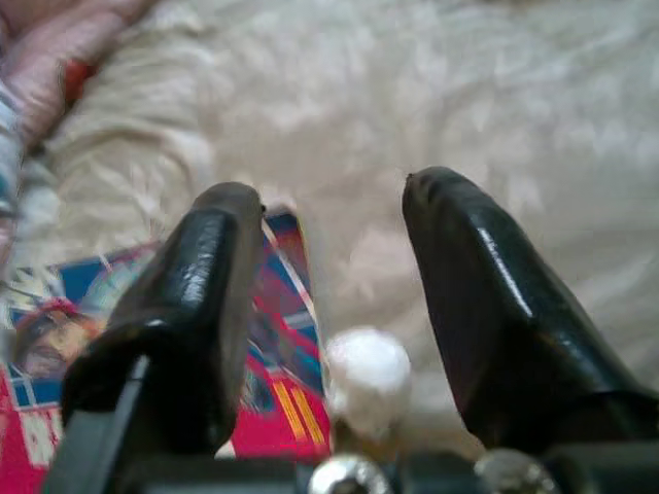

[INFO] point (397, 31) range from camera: 13.0 inches.
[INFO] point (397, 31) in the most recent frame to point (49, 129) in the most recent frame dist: 12.2 inches.
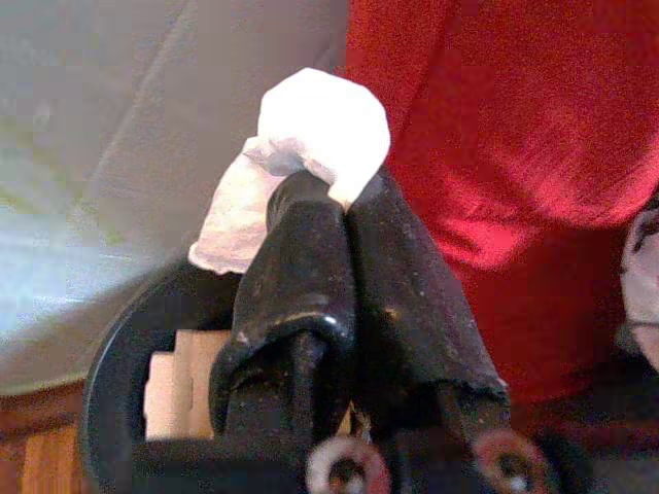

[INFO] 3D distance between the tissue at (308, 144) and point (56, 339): 24.6 inches.
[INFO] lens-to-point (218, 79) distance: 12.0 inches.
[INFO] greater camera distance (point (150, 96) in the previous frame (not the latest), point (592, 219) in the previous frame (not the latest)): Point (150, 96) in the previous frame (not the latest).
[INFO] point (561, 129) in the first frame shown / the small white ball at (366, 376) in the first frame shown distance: 7.9 inches.
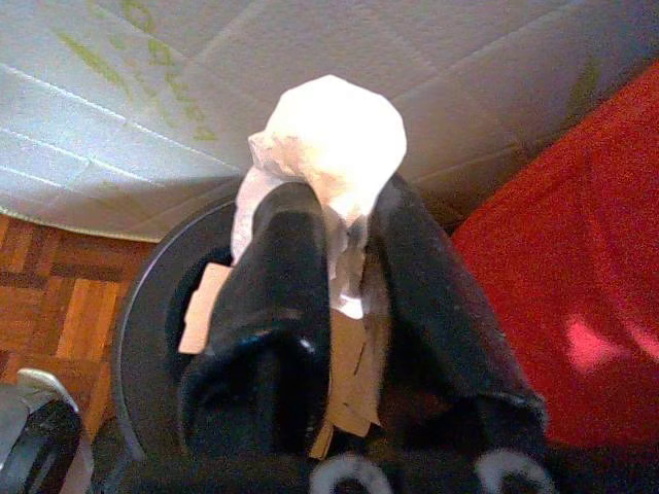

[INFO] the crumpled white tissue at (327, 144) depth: 3.0 inches.
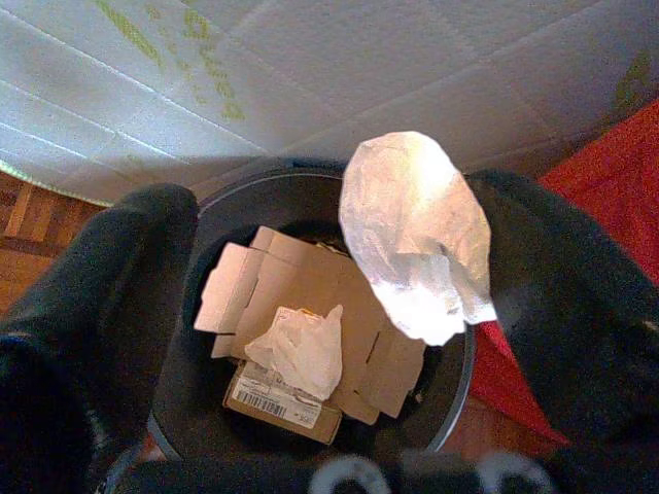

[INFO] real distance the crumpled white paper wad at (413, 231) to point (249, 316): 14.8 inches.
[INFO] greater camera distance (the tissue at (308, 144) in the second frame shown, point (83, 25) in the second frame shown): Point (83, 25) in the second frame shown.
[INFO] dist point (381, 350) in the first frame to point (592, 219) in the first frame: 5.7 inches.
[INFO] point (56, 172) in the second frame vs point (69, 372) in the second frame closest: Point (56, 172) in the second frame.
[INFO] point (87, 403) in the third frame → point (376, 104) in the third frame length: 27.4 inches.
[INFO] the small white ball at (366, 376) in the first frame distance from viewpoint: 8.1 inches.
